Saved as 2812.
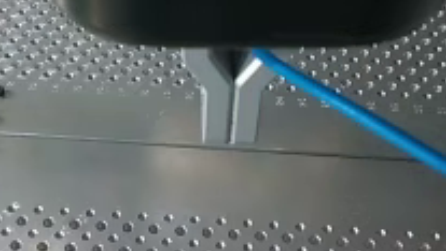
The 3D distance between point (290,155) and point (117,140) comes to 14.3 cm.
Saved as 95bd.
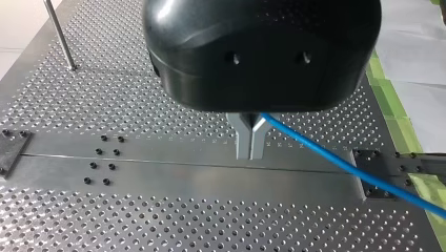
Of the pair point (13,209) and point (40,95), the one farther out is point (40,95).
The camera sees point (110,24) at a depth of 82.0 cm.
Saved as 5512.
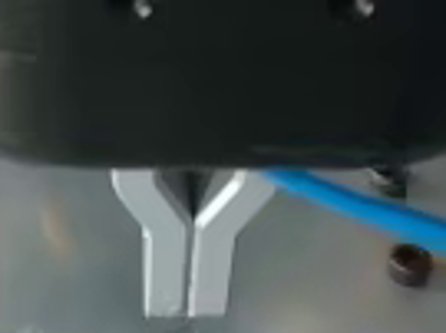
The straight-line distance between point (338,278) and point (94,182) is 7.0 cm.
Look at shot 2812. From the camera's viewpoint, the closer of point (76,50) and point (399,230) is point (399,230).
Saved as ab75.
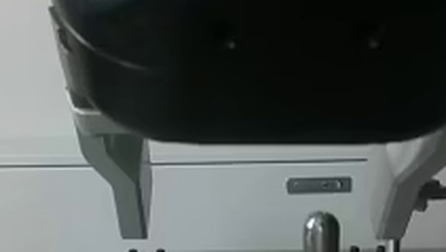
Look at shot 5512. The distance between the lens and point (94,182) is 26.5 cm.
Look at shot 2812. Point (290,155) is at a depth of 54.4 cm.
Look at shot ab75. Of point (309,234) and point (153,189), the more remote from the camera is point (153,189).
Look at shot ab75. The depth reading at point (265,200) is 114.8 cm.
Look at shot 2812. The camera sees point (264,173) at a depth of 53.1 cm.
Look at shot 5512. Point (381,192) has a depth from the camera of 26.4 cm.
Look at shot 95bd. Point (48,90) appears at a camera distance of 64.9 cm.
